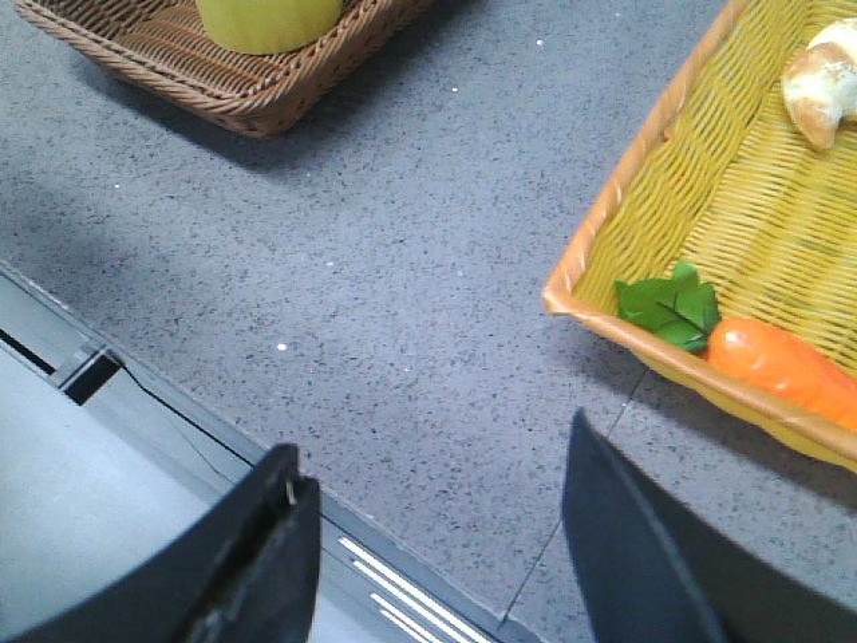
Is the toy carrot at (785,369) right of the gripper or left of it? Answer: right
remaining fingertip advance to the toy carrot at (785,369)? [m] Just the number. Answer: 0.178
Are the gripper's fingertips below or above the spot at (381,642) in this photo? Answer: above
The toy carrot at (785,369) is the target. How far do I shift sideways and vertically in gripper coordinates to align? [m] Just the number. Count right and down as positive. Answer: (0.161, 0.063)
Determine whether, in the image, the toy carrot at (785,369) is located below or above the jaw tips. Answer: above
